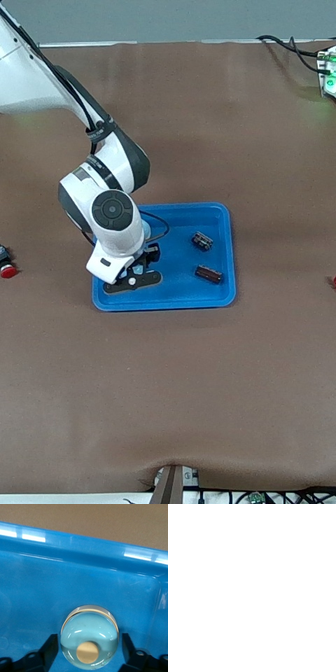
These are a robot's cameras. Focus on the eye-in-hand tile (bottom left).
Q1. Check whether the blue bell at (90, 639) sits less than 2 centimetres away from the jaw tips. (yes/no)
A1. no

